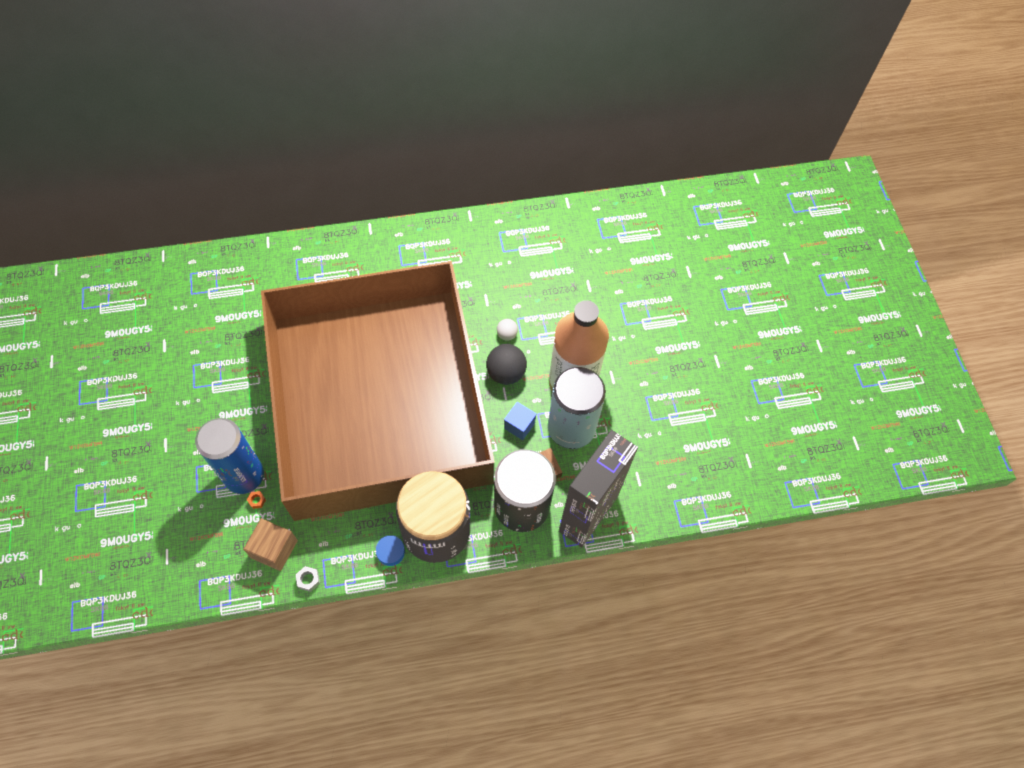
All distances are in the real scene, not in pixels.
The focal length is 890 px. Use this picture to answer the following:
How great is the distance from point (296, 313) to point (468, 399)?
0.279m

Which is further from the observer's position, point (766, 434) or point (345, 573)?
point (766, 434)

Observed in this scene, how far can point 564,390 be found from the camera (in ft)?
3.635

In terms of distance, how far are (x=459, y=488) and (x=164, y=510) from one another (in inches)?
15.74

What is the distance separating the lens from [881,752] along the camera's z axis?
6.053ft

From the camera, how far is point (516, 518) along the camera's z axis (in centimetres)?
109.9

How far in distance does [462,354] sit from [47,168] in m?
0.658

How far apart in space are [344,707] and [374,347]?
951 millimetres

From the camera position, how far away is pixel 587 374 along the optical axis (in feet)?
3.670

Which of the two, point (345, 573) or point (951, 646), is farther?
point (951, 646)

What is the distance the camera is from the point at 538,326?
128.8 centimetres

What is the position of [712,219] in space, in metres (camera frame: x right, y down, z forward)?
(0.311, -0.255, 1.380)

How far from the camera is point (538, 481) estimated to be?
106.7cm

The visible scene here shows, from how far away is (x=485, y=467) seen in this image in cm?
111.9

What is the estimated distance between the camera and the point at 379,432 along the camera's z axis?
1.205 m

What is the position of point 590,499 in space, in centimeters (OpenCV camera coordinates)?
(8.7, 12.9, 99.0)

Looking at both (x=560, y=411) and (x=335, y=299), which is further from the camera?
(x=335, y=299)
